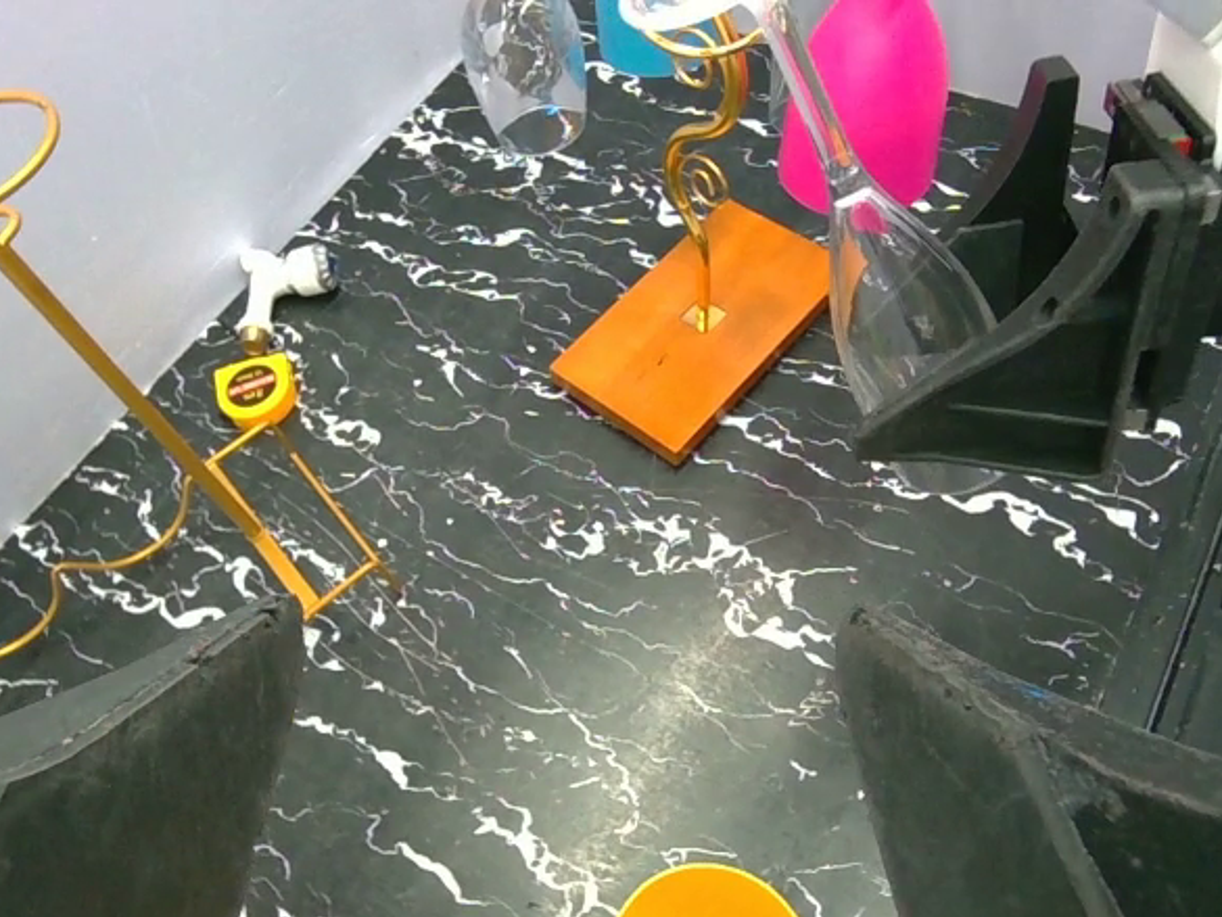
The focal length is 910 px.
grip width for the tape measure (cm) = 6.2
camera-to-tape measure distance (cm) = 68.6
